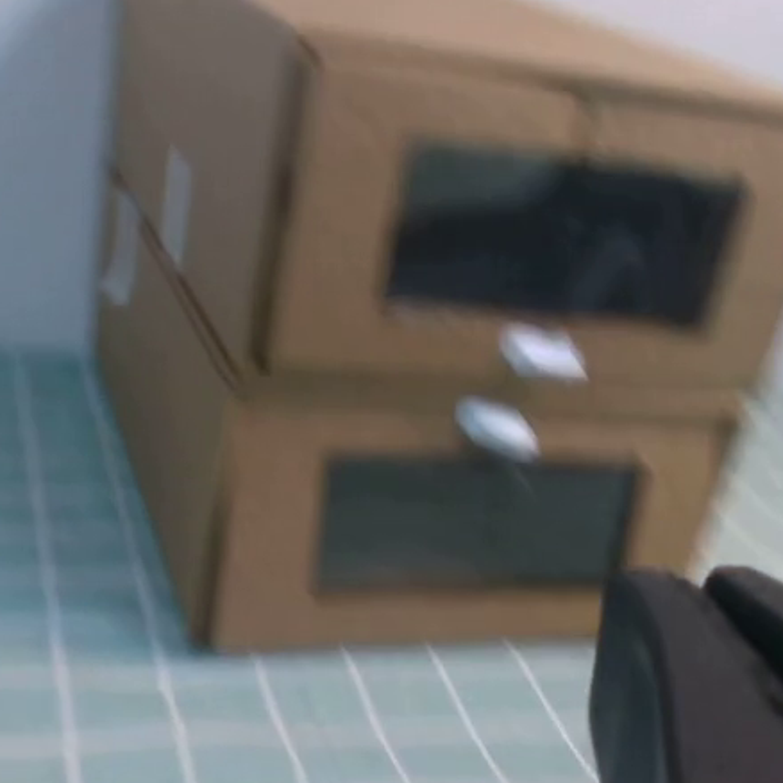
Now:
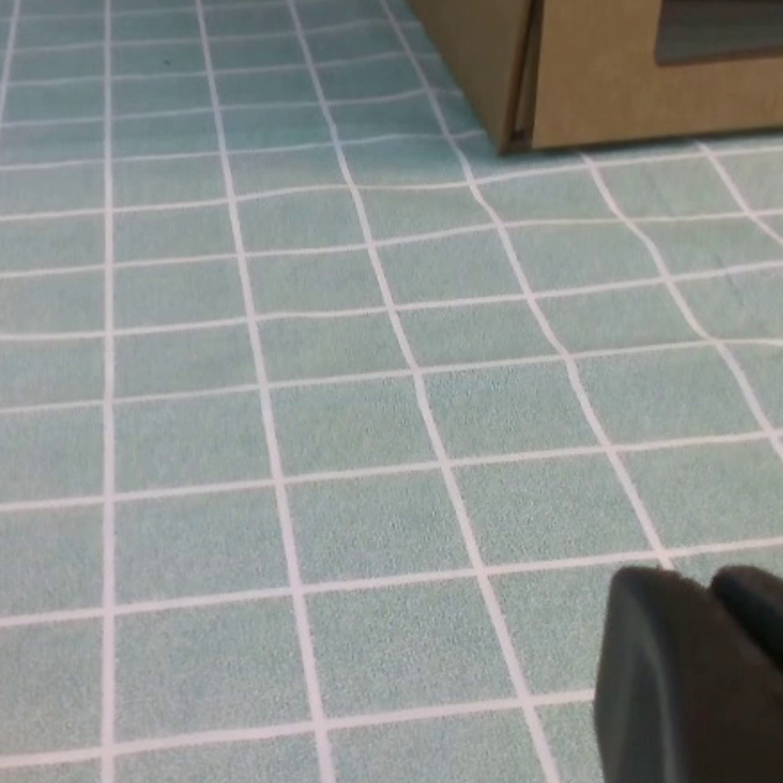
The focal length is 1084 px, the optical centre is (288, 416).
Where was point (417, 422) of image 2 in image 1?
out of view
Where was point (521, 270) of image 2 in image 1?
[191, 781]
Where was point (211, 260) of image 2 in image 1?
out of view
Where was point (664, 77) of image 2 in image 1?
[319, 609]
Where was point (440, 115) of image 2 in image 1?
[146, 603]
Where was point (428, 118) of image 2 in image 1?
[135, 606]
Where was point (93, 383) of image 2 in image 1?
out of view
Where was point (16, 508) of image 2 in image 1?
out of view
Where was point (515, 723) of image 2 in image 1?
out of view
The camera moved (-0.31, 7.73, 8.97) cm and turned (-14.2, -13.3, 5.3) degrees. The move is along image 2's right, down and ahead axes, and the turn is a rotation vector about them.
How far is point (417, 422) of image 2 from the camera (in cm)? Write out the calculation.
Match in image 1: out of view, so can't triangulate
Estimated depth: about 29.3 cm
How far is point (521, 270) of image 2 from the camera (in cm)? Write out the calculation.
Match in image 1: (191, 781)
Lens distortion: small
With the camera's turn undone = (191, 781) rotated by (14.2, 13.3, -5.3) degrees = (464, 496)
Parallax in y = 496 - 270 = 226 px
Pixels from centre = 496 - 416 = 80 px
Depth = (focal length * move down - pixels from centre * move ahead) / parallax = (1084 * 7.73 - 80 * 8.97) / 226 = (8379.32 - 717.6) / 226 = 7661.72 / 226 = 33.9 cm
